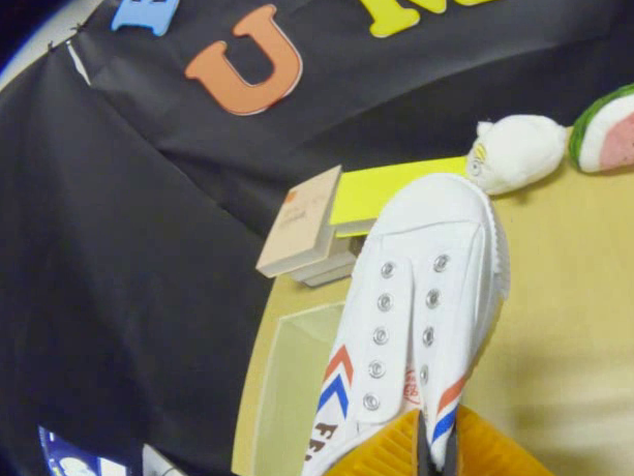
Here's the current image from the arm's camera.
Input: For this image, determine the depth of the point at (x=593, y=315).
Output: Approx. 28.5 centimeters
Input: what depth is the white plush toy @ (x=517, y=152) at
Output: Approx. 45.0 centimeters
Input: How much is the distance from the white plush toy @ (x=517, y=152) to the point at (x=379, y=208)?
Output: Approx. 25.7 centimeters
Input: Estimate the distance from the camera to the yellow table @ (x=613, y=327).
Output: Approx. 25.4 centimeters
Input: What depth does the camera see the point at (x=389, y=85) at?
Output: Approx. 67.4 centimeters
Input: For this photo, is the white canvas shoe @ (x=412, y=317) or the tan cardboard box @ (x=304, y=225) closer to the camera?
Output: The white canvas shoe
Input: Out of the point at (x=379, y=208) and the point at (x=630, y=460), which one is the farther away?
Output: The point at (x=379, y=208)
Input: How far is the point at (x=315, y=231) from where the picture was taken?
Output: Approx. 59.3 centimeters
